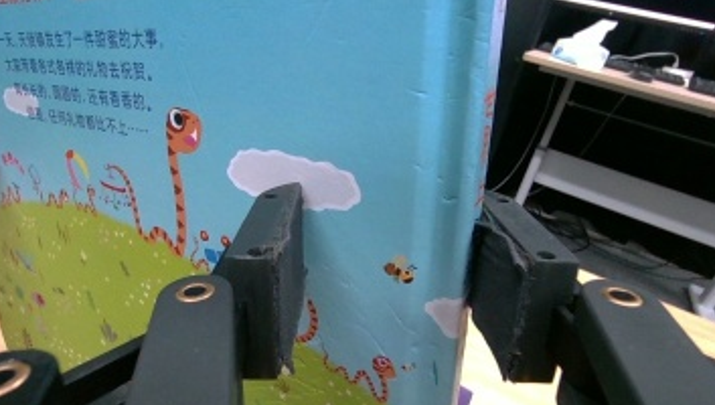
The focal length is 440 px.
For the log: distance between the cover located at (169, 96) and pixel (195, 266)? ~52 mm
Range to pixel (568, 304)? ~75 mm
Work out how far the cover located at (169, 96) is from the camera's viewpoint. ~112 mm
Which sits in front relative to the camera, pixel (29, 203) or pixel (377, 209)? pixel (377, 209)
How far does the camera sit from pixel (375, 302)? ~93 mm
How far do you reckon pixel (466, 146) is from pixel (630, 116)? ~1903 mm
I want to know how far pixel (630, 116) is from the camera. ~1667 mm
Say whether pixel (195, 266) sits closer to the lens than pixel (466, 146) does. no
